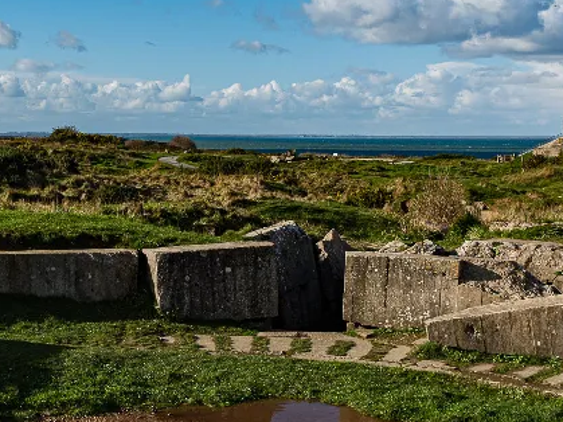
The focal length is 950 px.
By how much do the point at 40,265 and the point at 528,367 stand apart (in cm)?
699

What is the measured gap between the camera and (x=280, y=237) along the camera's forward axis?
16139mm

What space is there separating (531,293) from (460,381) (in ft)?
10.1

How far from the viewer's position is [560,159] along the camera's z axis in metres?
47.8

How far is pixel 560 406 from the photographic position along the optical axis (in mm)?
10522

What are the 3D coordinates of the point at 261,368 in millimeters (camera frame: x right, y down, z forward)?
(-253, 1922, 11646)

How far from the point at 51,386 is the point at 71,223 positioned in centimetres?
654

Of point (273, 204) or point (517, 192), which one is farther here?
point (517, 192)

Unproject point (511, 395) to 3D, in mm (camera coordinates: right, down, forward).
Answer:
(2468, 2037, 10930)

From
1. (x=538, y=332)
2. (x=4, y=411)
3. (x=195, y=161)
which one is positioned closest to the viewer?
(x=4, y=411)

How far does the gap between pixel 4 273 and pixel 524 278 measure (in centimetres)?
755

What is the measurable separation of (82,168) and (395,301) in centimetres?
2358

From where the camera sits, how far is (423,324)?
46.6 feet

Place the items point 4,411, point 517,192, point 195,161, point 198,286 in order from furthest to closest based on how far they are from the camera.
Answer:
point 195,161 > point 517,192 > point 198,286 > point 4,411

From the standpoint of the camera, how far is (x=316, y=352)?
42.3 ft

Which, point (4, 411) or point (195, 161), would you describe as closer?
point (4, 411)

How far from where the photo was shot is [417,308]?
14407 millimetres

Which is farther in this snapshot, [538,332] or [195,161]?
[195,161]

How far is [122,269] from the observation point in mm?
14512

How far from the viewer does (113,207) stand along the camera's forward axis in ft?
70.0

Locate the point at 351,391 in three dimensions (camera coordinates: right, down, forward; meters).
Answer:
(0.77, 2.06, 11.02)

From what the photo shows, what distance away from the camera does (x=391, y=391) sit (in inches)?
434

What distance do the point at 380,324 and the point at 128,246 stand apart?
14.2 ft
